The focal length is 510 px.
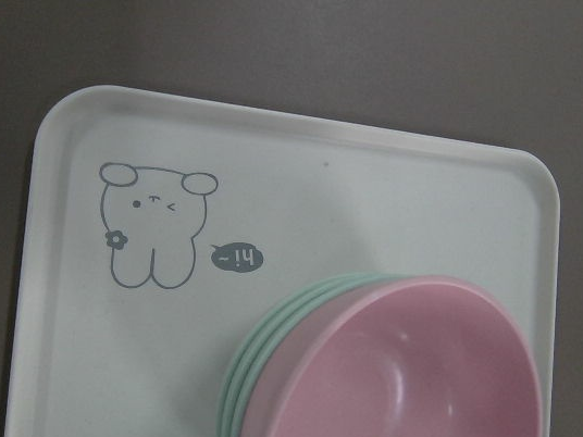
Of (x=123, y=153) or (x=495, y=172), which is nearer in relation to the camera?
(x=123, y=153)

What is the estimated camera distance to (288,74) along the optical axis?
290 mm

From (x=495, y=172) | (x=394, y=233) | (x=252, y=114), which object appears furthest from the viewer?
(x=495, y=172)

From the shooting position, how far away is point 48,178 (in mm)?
246

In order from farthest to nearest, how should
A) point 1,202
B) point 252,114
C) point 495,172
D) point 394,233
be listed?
1. point 495,172
2. point 394,233
3. point 252,114
4. point 1,202

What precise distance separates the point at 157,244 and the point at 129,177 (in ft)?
0.121

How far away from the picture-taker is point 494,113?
330 mm

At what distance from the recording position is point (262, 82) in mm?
285

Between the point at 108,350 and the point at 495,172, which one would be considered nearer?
the point at 108,350

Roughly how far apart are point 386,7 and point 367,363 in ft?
0.693

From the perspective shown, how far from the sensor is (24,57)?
25.0 centimetres

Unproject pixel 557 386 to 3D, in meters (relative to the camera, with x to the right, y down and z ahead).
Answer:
(0.176, 0.111, 0.334)

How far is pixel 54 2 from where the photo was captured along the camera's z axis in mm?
255

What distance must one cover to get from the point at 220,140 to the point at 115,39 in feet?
0.242

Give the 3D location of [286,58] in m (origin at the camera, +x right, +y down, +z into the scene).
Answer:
(-0.003, -0.091, 0.290)

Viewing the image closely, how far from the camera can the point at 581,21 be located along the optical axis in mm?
356

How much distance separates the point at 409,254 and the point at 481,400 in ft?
0.292

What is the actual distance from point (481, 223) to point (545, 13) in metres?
0.154

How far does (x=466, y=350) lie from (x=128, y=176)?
194 millimetres

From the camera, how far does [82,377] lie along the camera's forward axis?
0.811 feet

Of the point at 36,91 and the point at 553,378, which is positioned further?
the point at 553,378

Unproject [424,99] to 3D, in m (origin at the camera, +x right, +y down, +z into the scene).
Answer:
(0.082, -0.074, 0.315)

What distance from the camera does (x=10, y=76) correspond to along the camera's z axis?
24.7 centimetres
